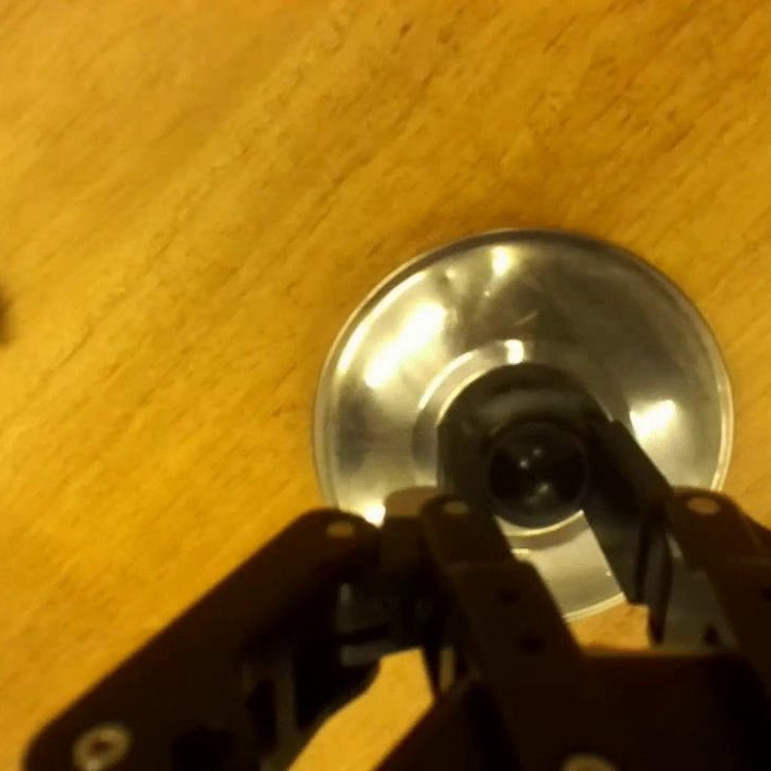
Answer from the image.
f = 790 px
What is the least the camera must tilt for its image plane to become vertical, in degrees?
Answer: 76
